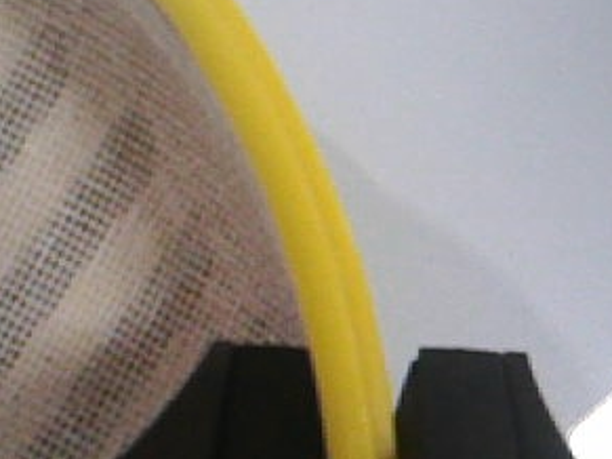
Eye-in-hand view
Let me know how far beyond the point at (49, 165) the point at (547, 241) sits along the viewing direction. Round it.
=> Approximately 9 centimeters
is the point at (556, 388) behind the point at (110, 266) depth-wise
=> Yes
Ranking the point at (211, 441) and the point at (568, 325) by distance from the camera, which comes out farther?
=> The point at (568, 325)
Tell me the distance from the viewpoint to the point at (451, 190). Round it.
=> Approximately 24 centimeters
